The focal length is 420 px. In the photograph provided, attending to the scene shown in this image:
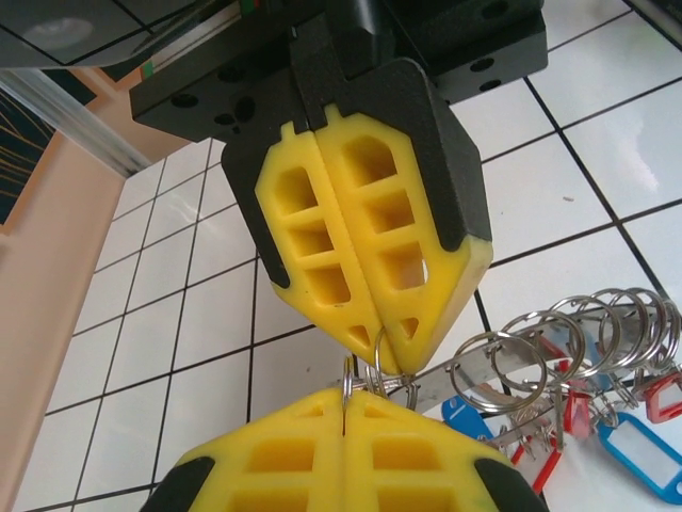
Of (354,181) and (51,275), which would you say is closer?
(354,181)

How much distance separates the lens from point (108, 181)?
0.74m

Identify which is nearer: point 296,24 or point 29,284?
point 296,24

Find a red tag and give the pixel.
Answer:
(663, 400)

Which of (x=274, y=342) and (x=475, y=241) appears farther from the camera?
(x=274, y=342)

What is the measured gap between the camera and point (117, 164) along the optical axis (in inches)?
29.76

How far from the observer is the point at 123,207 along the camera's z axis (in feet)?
2.19

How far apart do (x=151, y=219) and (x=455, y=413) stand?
50.2cm

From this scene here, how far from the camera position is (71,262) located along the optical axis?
622mm

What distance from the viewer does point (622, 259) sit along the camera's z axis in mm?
262

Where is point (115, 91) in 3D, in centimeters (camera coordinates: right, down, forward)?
(-36.2, -27.1, 67.8)

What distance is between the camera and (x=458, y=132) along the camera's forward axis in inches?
3.85

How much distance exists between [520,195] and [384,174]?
259mm

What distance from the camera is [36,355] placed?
0.53m

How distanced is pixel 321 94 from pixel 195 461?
0.07m

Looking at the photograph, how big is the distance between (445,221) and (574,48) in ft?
1.27

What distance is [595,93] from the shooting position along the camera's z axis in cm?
33.6

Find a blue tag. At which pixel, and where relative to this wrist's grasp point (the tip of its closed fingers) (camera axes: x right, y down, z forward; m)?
(639, 452), offset (0.150, 0.064, 0.116)

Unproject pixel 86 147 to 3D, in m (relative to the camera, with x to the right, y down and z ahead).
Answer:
(-0.433, -0.190, 0.718)
